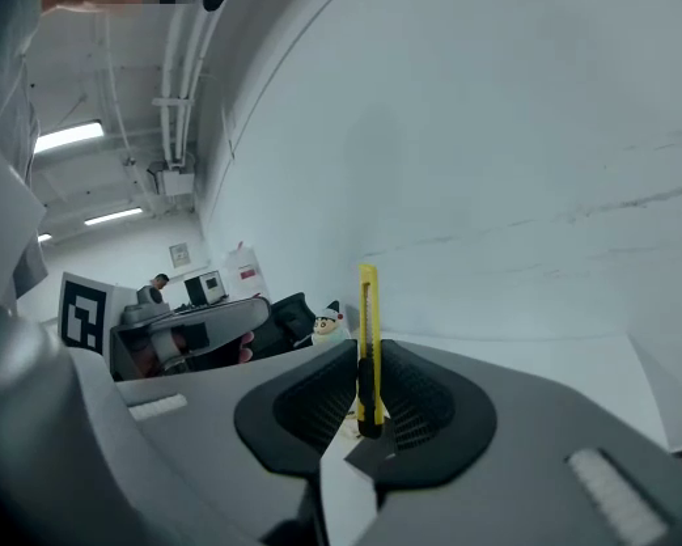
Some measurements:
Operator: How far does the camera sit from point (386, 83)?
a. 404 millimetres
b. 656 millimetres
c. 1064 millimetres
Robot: a
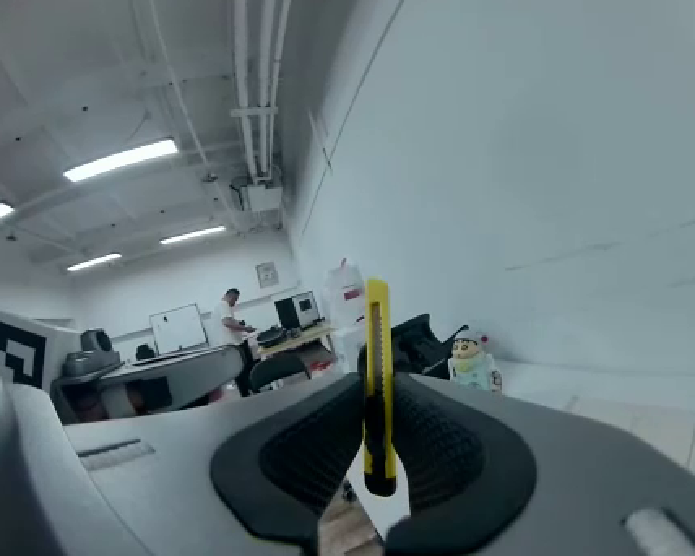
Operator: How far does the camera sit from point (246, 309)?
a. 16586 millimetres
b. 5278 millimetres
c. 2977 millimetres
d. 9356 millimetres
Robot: b
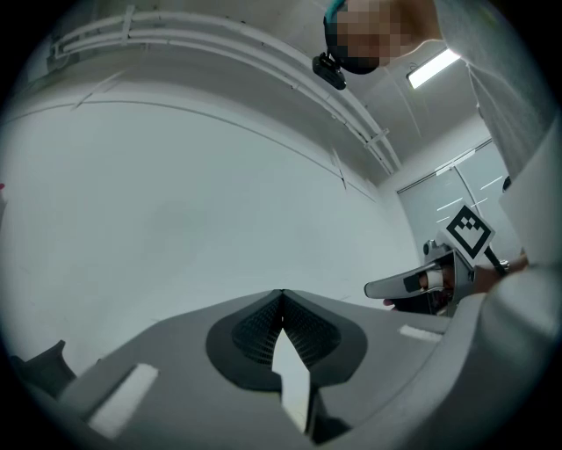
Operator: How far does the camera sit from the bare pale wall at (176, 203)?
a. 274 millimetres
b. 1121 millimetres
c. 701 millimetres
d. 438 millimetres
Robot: d
